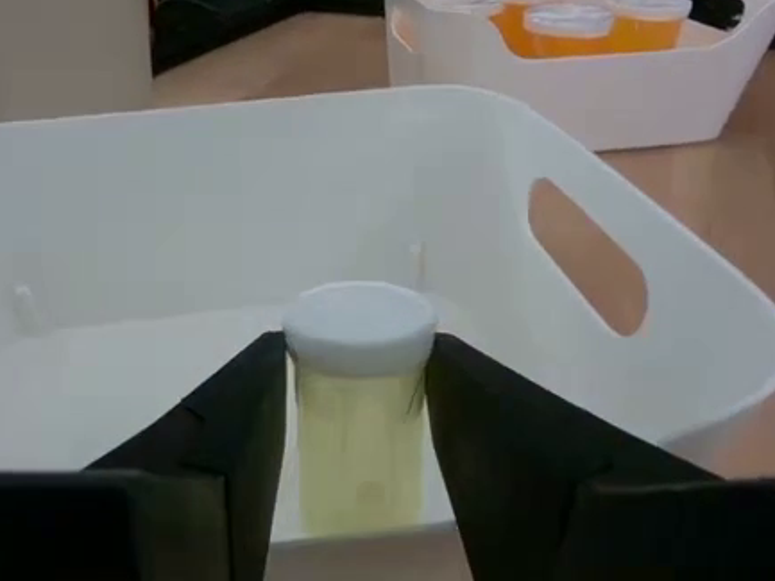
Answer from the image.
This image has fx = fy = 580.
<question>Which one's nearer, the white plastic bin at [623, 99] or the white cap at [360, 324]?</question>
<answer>The white cap.</answer>
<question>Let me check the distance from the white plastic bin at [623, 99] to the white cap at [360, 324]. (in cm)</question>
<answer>28.6 centimeters.</answer>
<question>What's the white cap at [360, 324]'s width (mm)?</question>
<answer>25 millimeters.</answer>
